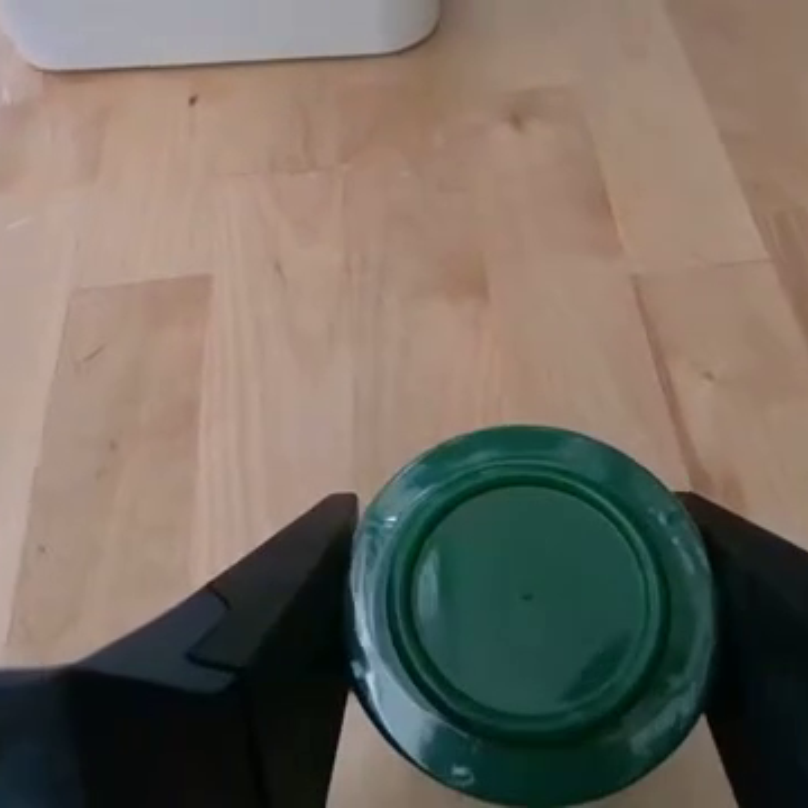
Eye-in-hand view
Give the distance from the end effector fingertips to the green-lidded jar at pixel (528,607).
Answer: I estimate 2.9cm.
